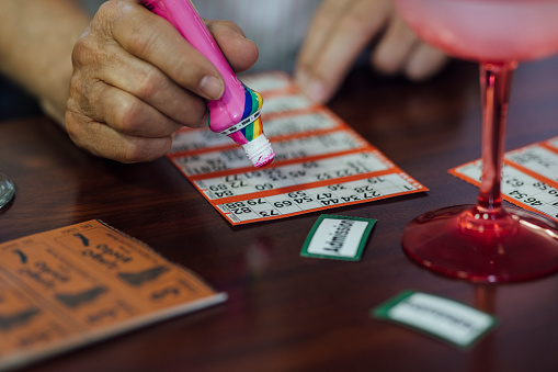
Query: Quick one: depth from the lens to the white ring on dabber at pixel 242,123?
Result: In this image, the depth of the white ring on dabber at pixel 242,123 is roughly 52.1 centimetres.
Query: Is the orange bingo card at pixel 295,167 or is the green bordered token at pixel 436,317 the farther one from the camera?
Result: Between the green bordered token at pixel 436,317 and the orange bingo card at pixel 295,167, the one that lies farther from the camera is the orange bingo card.
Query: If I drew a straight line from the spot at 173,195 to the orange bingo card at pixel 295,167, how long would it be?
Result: The direct distance between the spot at 173,195 and the orange bingo card at pixel 295,167 works out to 8.3 centimetres.
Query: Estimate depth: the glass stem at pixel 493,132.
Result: The range from the camera to the glass stem at pixel 493,132 is 47.9 centimetres.
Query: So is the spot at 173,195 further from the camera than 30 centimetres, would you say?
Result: Yes
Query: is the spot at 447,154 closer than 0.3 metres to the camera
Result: No
